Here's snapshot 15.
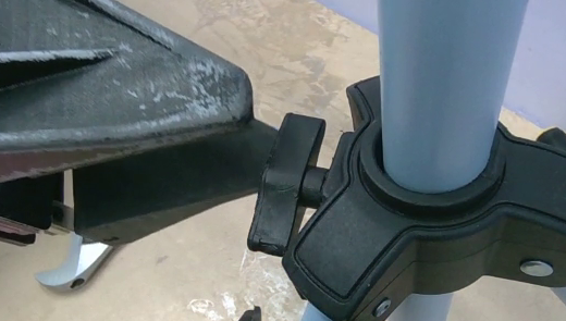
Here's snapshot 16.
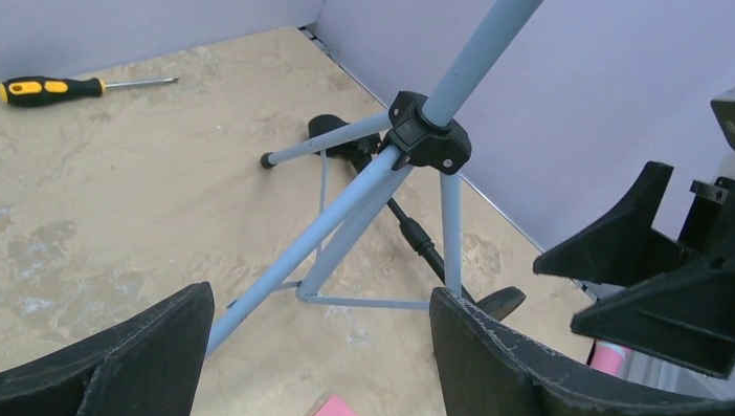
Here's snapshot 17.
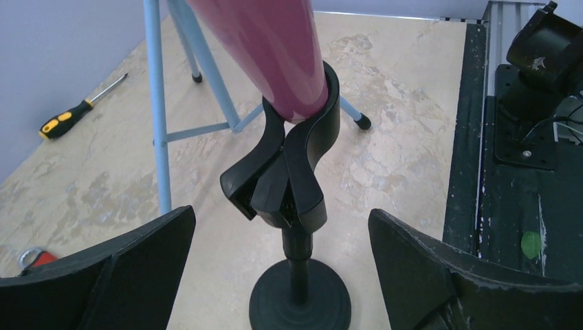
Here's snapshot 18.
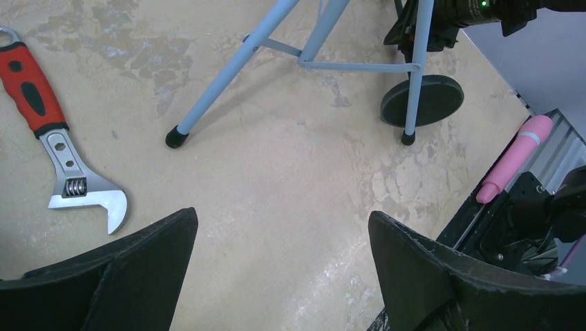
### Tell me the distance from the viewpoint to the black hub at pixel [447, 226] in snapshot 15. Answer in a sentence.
It's roughly 8.8 cm from the lens.

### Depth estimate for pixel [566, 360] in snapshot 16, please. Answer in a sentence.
It's about 8.9 cm away.

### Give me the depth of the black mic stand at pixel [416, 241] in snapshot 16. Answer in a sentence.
The camera is 54.6 cm from the black mic stand at pixel [416, 241] in snapshot 16.

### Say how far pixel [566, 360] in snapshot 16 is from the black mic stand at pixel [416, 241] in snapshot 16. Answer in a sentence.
That's roughly 45.8 cm.

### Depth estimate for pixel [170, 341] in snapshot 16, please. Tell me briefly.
Roughly 10.8 cm from the viewpoint.

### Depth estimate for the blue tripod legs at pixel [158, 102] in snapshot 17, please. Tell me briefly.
Around 30.6 cm.

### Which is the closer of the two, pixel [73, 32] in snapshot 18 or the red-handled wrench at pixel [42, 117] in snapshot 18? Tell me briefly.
The red-handled wrench at pixel [42, 117] in snapshot 18.

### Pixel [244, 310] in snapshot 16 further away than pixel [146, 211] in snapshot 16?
no

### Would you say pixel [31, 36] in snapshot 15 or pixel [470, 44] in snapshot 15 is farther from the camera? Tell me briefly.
Farther: pixel [31, 36] in snapshot 15

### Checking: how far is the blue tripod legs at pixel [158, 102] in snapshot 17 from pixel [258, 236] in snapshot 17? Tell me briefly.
approx 20.3 cm

